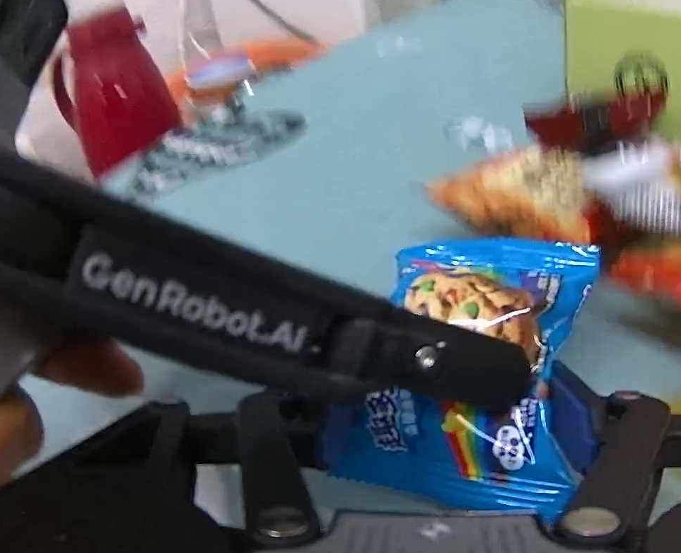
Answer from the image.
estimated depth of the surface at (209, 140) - 0.444 m
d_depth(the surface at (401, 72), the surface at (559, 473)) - 0.366 m
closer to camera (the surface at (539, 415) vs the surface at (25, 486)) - the surface at (25, 486)
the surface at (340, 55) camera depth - 0.545 m
